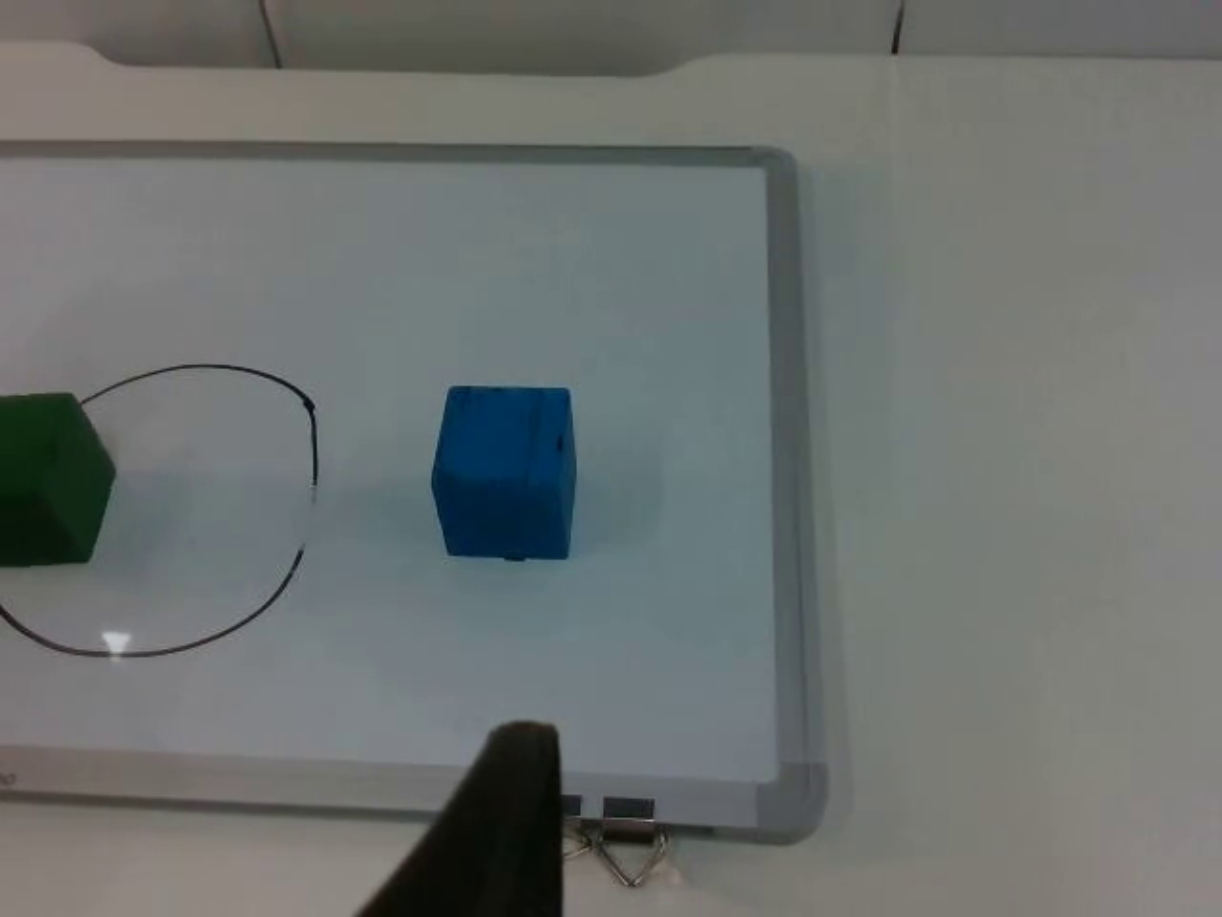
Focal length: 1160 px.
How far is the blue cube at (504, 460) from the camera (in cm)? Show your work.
Actual size ≈ 6.8 cm
Edges: (504, 388), (504, 558)
Size in the image = 558 − 388 = 170 px
Depth = focal length × actual size / size in the image = 1160 × 6.8 / 170 = 46.4 cm
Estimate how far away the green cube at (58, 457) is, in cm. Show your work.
Actual size ≈ 6.7 cm
Edges: (58, 394), (58, 564)
Size in the image = 564 − 394 = 170 px
Depth = focal length × actual size / size in the image = 1160 × 6.7 / 170 = 45.7 cm
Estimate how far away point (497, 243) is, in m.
0.597
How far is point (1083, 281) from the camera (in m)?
0.565
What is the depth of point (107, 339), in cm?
56.6
